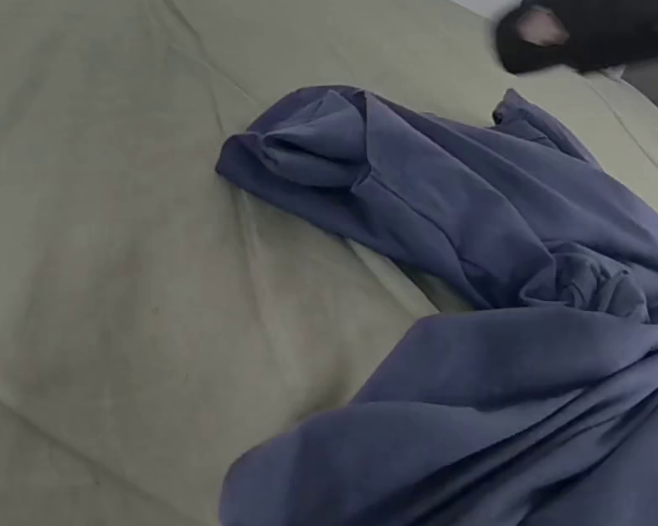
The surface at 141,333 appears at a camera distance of 140 millimeters.
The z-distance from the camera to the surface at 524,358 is 157 millimeters.
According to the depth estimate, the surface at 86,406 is 117 millimeters from the camera.
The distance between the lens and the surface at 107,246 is 158 millimeters.
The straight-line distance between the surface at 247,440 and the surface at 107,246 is 85 millimeters.
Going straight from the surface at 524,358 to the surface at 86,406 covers 143 millimeters.
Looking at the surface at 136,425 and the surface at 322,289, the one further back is the surface at 322,289.
